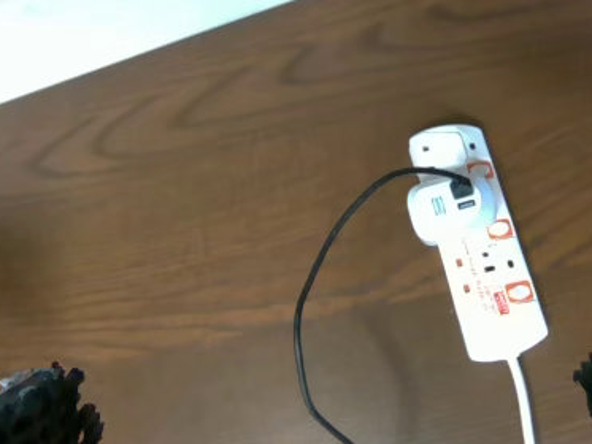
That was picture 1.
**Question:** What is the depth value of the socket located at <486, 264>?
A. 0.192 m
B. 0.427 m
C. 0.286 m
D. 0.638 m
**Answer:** B

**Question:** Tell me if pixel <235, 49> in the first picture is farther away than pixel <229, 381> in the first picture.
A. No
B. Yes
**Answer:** B

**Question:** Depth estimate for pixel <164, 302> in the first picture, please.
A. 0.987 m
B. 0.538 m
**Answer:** B

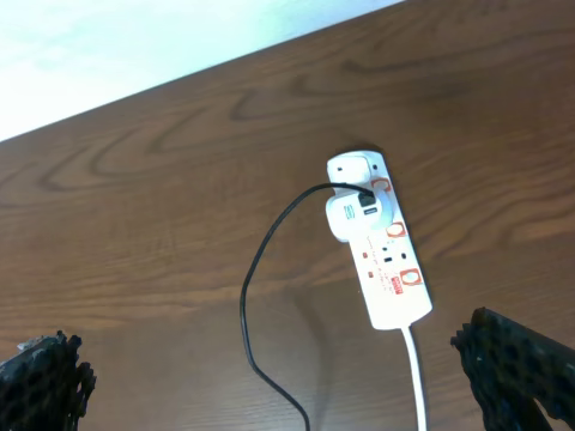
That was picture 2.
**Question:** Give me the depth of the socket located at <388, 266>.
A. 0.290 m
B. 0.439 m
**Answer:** B

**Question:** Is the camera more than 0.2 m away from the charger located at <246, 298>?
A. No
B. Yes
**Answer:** B

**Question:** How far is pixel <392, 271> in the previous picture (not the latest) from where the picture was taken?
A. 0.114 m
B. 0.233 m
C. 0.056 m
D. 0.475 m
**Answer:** D

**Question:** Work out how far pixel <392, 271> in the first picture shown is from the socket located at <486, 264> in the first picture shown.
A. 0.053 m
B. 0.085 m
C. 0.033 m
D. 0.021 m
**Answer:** B

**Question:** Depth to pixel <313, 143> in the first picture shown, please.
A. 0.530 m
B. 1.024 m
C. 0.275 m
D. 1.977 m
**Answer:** A

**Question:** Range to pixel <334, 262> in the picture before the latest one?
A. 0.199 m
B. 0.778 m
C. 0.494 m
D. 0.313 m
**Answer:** C

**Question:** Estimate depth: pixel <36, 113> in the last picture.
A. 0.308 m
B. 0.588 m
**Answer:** B

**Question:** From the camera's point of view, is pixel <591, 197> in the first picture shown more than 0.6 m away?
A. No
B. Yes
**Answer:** A

